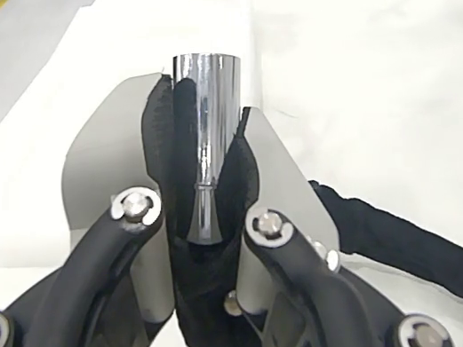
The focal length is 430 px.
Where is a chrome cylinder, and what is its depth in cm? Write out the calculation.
Pixel: (205, 80)
Edge pixels: (206, 53), (209, 244)
Apparent size = sqrt((209 - 206)^2 + (244 - 53)^2) = 191 px
Physical size ≈ 5.1 cm
Distance = focal length * physical size / apparent size = 430 * 5.1 / 191 = 11.5 cm
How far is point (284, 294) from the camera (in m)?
0.08
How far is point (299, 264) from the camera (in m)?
0.08
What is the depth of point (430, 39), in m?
0.40
